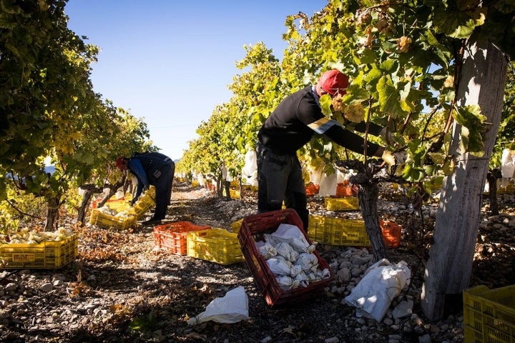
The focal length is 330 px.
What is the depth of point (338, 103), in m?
2.277
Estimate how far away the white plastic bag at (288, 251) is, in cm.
314.8
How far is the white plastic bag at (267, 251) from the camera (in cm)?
309.6
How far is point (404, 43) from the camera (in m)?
2.049
